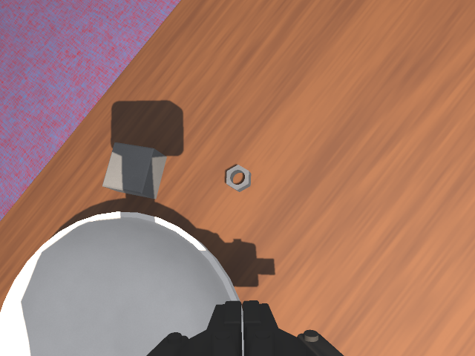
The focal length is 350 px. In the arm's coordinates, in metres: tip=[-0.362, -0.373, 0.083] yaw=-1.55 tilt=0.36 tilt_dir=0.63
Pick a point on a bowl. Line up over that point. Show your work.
Bowl: pixel (112, 289)
Spot straight below the gripper: (273, 299)
Error right in the image ≈ -0.115 m
Error up in the image ≈ 0.007 m
Image right, in the arm's axes = (cos(yaw), sin(yaw)) = (cos(-1.55), sin(-1.55)) = (0.021, -1.000)
Image up, in the arm's axes = (-sin(yaw), cos(yaw)) = (1.000, 0.021)
Move = error right × image right + error up × image up = -0.115 × (0.021, -1.000) + 0.007 × (1.000, 0.021) = (0.005, 0.115) m
Goal = tip + move = (-0.362, -0.373) + (0.005, 0.115) = (-0.357, -0.258) m
Distance to move = √(0.005² + 0.115²) = 0.115 m
Already lined up (within 0.02 m)? 0.115 ≥ 0.02, so no
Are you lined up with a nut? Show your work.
Nut: pixel (235, 171)
Spot straight below the gripper: (273, 299)
Error right in the image ≈ -0.023 m
Error up in the image ≈ 0.089 m
Image right, in the arm's axes = (cos(yaw), sin(yaw)) = (cos(-1.55), sin(-1.55)) = (0.021, -1.000)
Image up, in the arm's axes = (-sin(yaw), cos(yaw)) = (1.000, 0.021)
Move = error right × image right + error up × image up = -0.023 × (0.021, -1.000) + 0.089 × (1.000, 0.021) = (0.089, 0.025) m
Goal = tip + move = (-0.362, -0.373) + (0.089, 0.025) = (-0.273, -0.348) m
Distance to move = √(0.089² + 0.025²) = 0.092 m
Lined up (within 0.02 m)? 0.092 ≥ 0.02, so no
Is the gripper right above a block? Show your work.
Block: pixel (134, 170)
Spot straight below the gripper: (273, 299)
Error right in the image ≈ -0.092 m
Error up in the image ≈ 0.090 m
Image right, in the arm's axes = (cos(yaw), sin(yaw)) = (cos(-1.55), sin(-1.55)) = (0.021, -1.000)
Image up, in the arm's axes = (-sin(yaw), cos(yaw)) = (1.000, 0.021)
Move = error right × image right + error up × image up = -0.092 × (0.021, -1.000) + 0.090 × (1.000, 0.021) = (0.088, 0.094) m
Goal = tip + move = (-0.362, -0.373) + (0.088, 0.094) = (-0.274, -0.279) m
Distance to move = √(0.088² + 0.094²) = 0.129 m
Lined up (within 0.02 m)? 0.129 ≥ 0.02, so no
